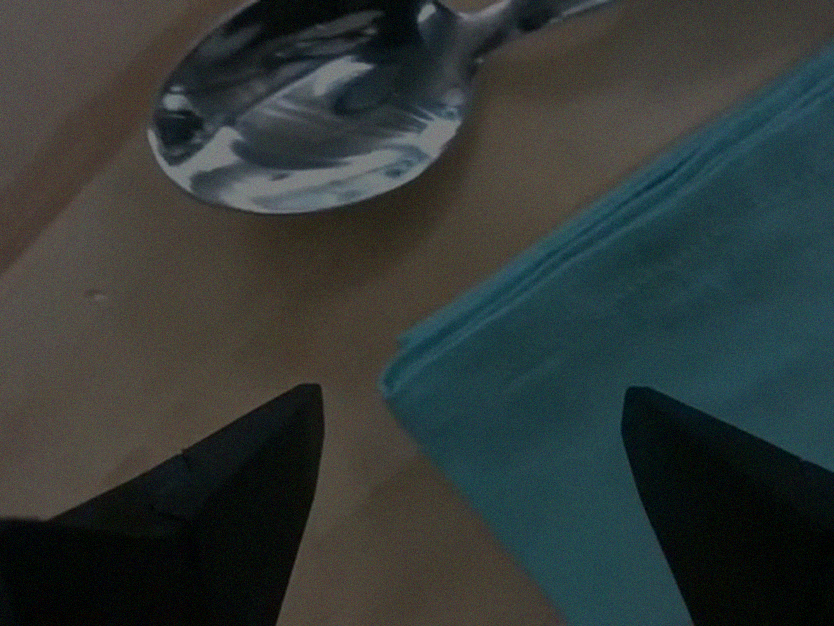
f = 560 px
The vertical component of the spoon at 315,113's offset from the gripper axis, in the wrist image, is six centimetres up.
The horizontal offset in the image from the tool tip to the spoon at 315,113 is three centimetres left.
